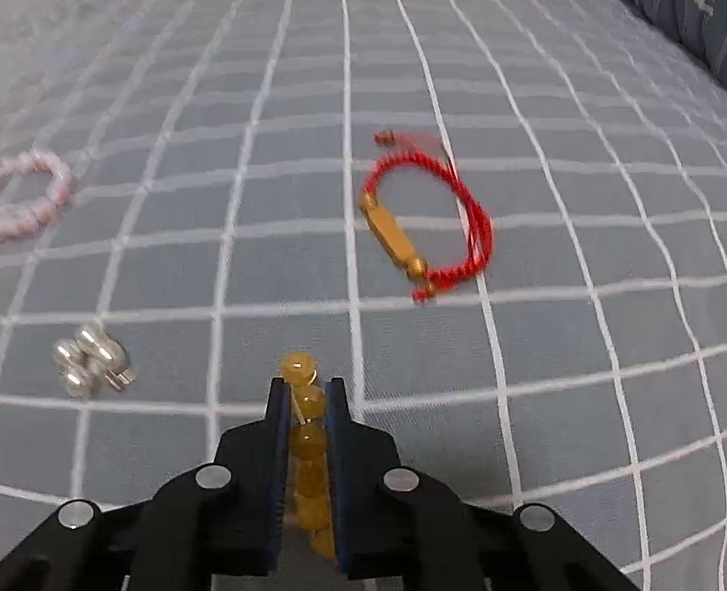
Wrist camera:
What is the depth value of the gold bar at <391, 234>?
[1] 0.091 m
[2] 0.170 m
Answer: [2]
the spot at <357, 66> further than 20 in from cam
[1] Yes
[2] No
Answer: [2]
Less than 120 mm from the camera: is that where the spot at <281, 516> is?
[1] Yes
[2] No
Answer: [1]
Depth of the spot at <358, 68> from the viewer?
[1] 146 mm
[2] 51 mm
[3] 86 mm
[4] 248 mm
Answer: [4]
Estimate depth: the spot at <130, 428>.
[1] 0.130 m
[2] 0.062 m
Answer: [1]
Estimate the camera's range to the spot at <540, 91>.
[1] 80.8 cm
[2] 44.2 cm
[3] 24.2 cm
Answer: [3]
